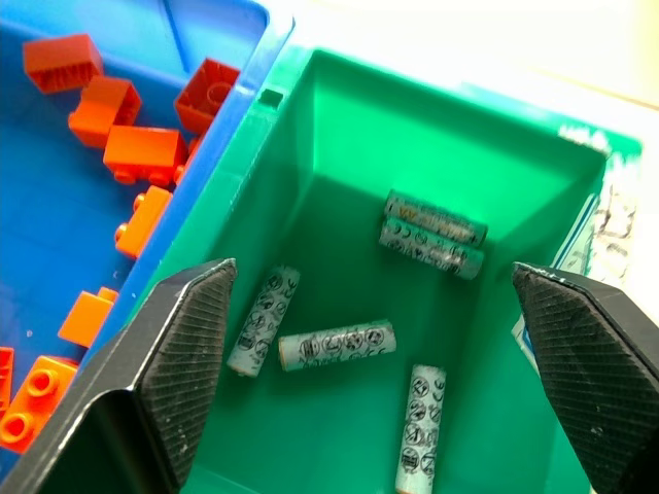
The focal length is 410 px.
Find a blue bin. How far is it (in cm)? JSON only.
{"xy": [65, 206], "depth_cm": 20.0}
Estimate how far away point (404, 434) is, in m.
0.168
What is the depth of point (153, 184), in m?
0.202
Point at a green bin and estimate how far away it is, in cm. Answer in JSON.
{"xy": [337, 133], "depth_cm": 18.7}
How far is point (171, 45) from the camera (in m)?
0.217
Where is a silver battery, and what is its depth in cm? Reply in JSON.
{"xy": [325, 347], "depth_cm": 17.4}
